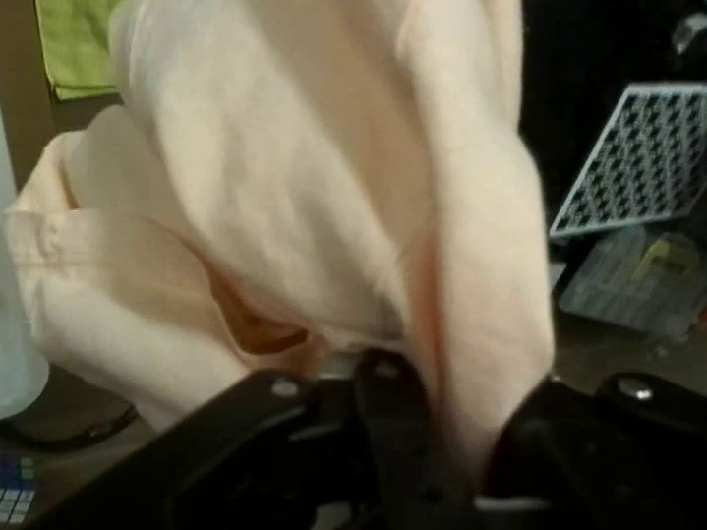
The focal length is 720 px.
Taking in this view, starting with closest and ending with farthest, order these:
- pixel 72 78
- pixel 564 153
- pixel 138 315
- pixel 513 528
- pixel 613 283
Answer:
pixel 513 528 < pixel 138 315 < pixel 72 78 < pixel 564 153 < pixel 613 283

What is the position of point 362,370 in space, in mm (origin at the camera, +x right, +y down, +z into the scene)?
(1, 19, 131)

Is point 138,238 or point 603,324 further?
point 603,324

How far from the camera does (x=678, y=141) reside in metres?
0.947

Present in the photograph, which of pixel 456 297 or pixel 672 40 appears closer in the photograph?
pixel 456 297

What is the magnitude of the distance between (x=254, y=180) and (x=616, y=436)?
7.7 centimetres

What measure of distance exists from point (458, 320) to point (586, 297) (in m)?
1.082

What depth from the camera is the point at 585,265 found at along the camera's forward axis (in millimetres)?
1094

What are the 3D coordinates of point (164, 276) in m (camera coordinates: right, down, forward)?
(-0.041, 0.003, 0.152)

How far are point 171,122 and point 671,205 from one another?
1034 millimetres

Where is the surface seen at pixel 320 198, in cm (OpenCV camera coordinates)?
(-0.6, -1.2, 13.4)

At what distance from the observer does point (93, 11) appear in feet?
2.168

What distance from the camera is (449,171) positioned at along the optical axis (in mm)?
119

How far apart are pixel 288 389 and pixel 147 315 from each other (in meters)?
0.048

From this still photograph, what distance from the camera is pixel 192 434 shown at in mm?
107

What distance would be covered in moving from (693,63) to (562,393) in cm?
84.1

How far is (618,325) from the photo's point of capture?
4.323 feet

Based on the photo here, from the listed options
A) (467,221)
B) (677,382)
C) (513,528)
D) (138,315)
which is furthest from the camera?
(677,382)

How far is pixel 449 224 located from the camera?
0.118 meters

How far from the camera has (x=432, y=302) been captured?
12.4 cm

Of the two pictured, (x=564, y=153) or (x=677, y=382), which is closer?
(x=564, y=153)

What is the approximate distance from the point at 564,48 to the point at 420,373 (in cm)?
75.4

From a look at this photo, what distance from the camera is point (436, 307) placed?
0.124m
